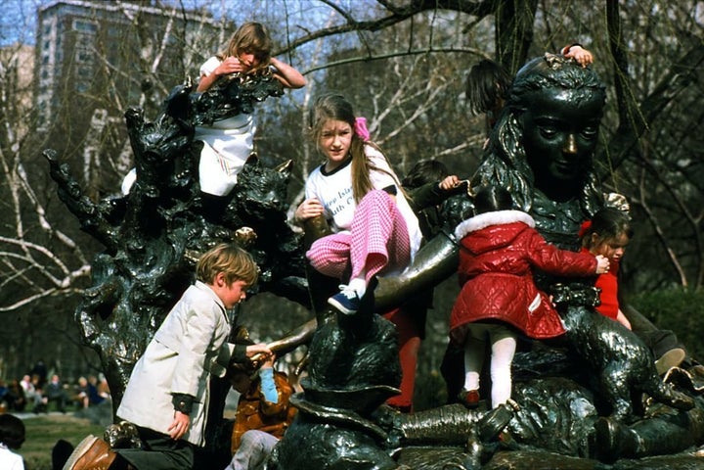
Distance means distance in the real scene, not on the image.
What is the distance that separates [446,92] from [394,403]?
1218 cm

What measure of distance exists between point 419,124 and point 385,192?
43.0 feet

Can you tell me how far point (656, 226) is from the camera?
1798 cm

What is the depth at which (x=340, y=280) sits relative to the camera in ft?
14.3

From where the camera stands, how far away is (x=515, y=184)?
461 centimetres

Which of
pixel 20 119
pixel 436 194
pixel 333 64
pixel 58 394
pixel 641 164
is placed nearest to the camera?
pixel 436 194

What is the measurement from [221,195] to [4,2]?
10703 mm

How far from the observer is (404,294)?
459cm

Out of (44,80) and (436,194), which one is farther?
(44,80)

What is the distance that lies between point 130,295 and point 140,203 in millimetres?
472

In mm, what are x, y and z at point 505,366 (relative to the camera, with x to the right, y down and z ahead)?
(601, 516, 4211)

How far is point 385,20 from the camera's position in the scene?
1015cm

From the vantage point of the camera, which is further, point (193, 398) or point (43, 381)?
point (43, 381)

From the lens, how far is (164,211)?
18.0 feet

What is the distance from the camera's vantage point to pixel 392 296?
15.0 ft

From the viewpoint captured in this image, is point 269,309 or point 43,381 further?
point 43,381

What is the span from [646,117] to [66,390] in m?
27.3

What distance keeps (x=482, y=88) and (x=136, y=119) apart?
70.6 inches

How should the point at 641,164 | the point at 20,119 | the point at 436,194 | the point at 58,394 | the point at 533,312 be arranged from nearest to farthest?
the point at 533,312 → the point at 436,194 → the point at 20,119 → the point at 641,164 → the point at 58,394

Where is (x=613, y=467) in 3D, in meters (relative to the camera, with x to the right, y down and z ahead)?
(0.96, 0.86, 3.95)

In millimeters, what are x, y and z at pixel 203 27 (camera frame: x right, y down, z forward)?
(-1922, -2684, 13914)

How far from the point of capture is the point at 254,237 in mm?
5465

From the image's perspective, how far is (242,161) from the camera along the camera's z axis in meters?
5.57
